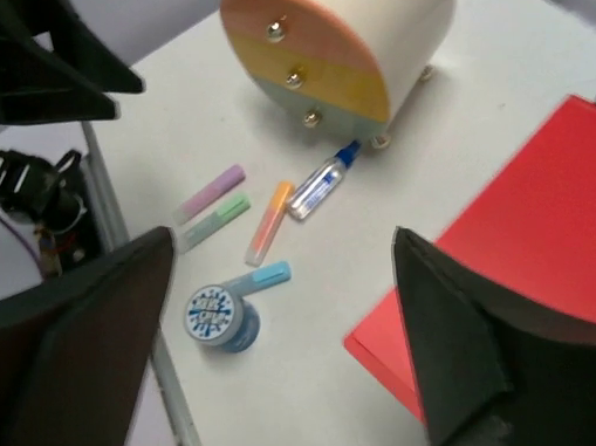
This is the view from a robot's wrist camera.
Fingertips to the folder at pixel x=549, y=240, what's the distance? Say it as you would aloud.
Nineteen centimetres
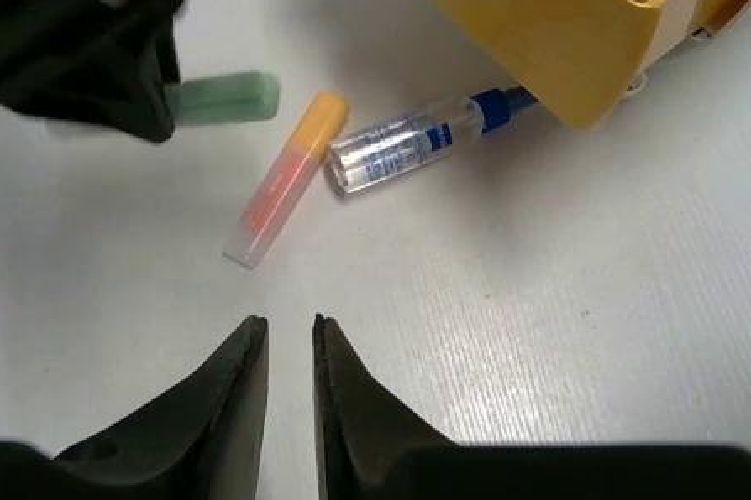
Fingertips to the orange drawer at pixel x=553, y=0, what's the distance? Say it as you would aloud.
Eighteen centimetres
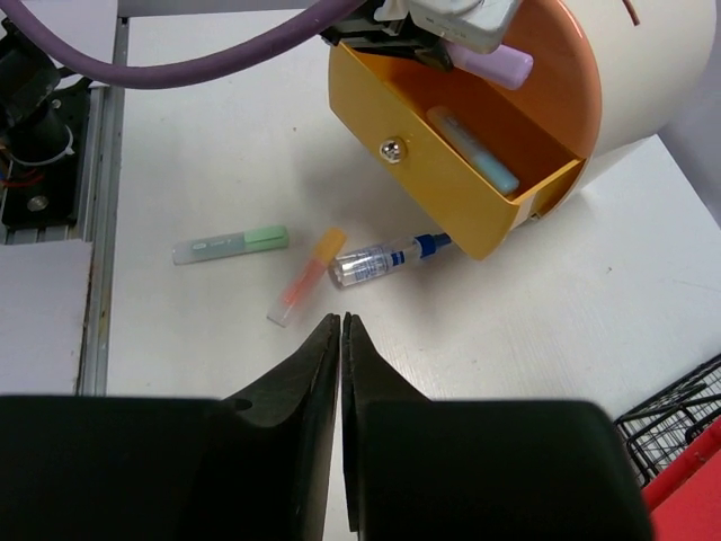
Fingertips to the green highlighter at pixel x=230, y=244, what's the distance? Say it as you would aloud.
Thirty-four centimetres
